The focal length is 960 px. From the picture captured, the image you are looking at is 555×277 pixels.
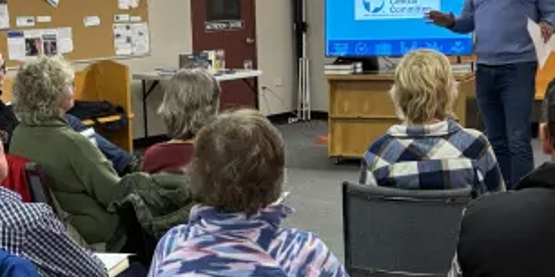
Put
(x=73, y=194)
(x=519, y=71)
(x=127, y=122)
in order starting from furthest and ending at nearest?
(x=127, y=122), (x=519, y=71), (x=73, y=194)

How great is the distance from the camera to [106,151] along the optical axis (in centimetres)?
352

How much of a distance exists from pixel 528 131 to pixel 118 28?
3.86 meters

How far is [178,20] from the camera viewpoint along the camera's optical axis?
838cm

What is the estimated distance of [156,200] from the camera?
9.41 ft

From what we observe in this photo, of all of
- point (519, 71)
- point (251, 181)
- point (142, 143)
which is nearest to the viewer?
point (251, 181)

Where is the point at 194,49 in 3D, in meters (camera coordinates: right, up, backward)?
(-0.74, 0.79, -8.57)

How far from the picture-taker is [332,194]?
6079mm

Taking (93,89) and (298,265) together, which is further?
(93,89)

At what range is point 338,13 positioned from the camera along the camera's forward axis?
24.5ft

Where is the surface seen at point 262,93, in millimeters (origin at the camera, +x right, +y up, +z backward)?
(-151, 441, -9395)

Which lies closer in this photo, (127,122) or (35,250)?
(35,250)

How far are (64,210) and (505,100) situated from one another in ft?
9.25

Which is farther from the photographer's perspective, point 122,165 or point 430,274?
point 122,165

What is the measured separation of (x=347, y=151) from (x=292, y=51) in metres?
2.79

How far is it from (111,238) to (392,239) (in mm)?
974

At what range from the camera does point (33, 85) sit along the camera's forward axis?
328 centimetres

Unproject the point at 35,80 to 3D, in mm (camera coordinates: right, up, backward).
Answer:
(-828, 198, -3281)

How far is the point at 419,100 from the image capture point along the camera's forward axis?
9.80 ft

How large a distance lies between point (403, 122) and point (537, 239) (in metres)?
1.53

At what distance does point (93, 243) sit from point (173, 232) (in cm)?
153

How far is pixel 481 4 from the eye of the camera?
5244 millimetres

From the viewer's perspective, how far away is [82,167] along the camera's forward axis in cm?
318
